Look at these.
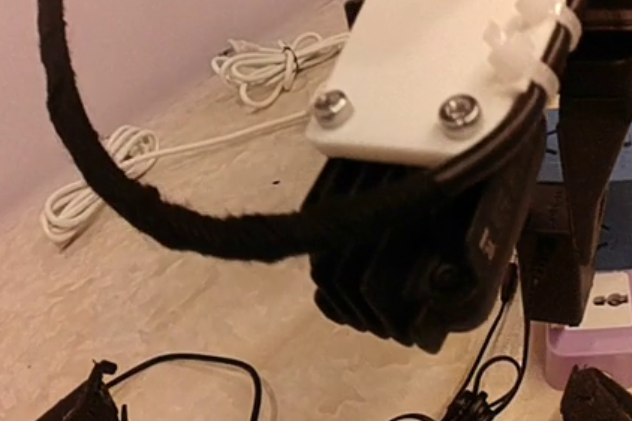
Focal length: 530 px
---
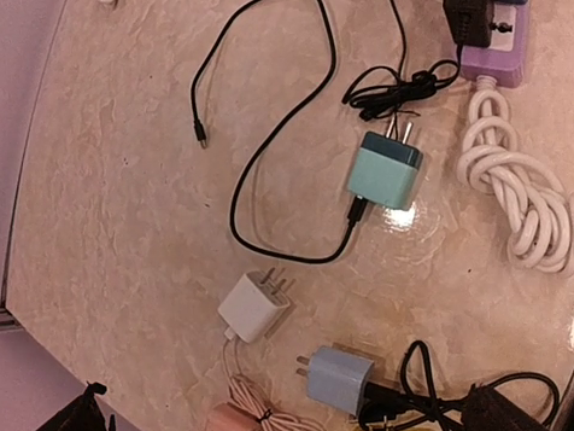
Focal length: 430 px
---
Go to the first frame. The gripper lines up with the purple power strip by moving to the right.
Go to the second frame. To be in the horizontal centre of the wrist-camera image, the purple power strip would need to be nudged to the left.
